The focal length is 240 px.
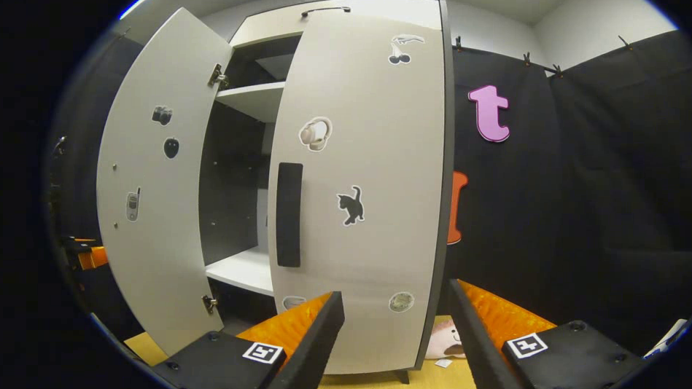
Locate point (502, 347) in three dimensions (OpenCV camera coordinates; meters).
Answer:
(0.058, 0.072, 0.058)

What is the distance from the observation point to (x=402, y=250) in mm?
354

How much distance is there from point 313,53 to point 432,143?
302mm

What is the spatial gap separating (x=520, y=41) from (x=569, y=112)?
672 mm

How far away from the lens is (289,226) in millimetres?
328

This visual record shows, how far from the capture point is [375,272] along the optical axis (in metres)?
0.360

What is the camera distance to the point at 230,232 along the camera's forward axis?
1.967 feet

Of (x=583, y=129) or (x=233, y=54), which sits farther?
(x=583, y=129)

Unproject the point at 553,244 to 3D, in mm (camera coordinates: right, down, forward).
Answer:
(899, 267, 700)

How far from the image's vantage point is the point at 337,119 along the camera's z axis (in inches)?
14.22

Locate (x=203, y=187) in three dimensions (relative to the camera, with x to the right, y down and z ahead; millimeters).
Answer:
(-341, -16, 479)

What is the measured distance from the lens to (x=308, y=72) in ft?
1.214

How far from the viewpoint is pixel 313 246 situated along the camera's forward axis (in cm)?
37.1

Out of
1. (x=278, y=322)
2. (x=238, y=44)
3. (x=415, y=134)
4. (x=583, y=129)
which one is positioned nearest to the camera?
(x=278, y=322)

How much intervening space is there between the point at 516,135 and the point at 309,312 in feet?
3.407

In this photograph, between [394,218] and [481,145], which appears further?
[481,145]

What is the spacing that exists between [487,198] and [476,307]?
844 millimetres

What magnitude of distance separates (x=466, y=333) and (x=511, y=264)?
951mm

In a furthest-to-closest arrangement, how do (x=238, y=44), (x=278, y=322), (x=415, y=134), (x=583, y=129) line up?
(x=583, y=129), (x=238, y=44), (x=415, y=134), (x=278, y=322)

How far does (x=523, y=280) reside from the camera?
734 millimetres

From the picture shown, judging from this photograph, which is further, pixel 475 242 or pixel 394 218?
pixel 475 242

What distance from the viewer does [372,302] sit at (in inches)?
14.28

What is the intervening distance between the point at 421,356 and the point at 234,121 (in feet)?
2.612
